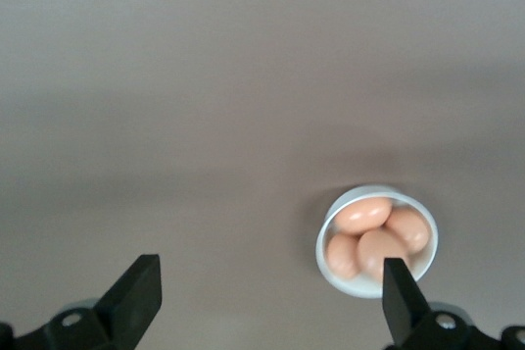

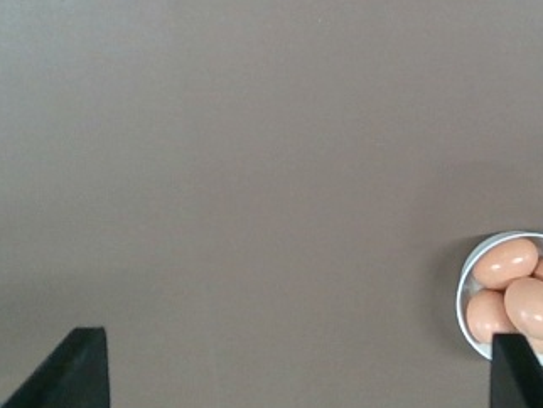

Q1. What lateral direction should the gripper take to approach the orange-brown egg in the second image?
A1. Right.

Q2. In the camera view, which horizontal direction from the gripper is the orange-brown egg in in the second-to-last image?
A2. Right.

